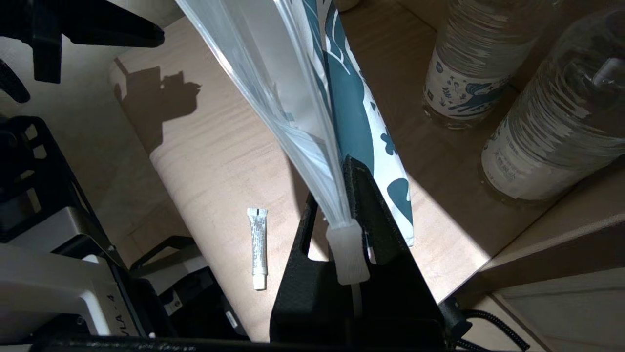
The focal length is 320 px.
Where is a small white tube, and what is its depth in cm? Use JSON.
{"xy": [257, 246], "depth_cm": 28.8}
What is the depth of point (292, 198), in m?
0.308
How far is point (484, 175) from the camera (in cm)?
27.3
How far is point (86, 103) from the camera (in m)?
1.488
